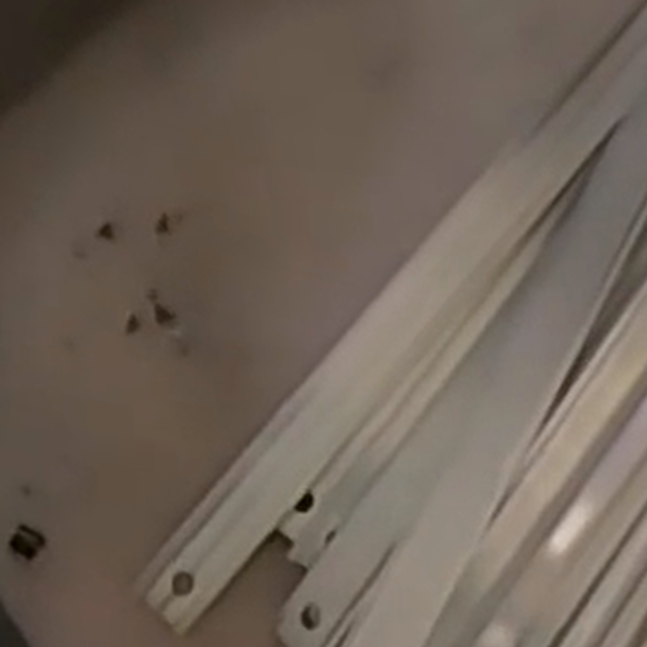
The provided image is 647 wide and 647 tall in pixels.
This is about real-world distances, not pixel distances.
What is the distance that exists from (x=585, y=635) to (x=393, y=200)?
0.126m

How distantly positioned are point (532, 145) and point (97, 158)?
121 mm

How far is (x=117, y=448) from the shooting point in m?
0.398

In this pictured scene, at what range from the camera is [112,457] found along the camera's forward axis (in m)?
0.398

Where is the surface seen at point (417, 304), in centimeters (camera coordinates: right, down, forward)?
(2.5, -0.5, 38.4)

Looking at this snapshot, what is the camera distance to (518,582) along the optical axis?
36.7cm

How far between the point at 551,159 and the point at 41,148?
0.464 ft

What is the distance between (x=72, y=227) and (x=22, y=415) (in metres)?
0.053

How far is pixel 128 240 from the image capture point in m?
0.402

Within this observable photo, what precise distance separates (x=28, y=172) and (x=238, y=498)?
0.108 meters

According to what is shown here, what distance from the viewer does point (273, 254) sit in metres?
0.398

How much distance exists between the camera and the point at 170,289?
0.400 meters

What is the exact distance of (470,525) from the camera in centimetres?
36.8

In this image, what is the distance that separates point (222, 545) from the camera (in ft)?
1.278

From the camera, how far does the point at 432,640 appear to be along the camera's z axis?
14.49 inches

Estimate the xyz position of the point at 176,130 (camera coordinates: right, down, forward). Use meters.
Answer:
(-0.041, -0.054, 0.402)

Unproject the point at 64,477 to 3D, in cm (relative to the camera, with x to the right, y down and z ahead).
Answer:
(-7.0, 4.2, 40.0)
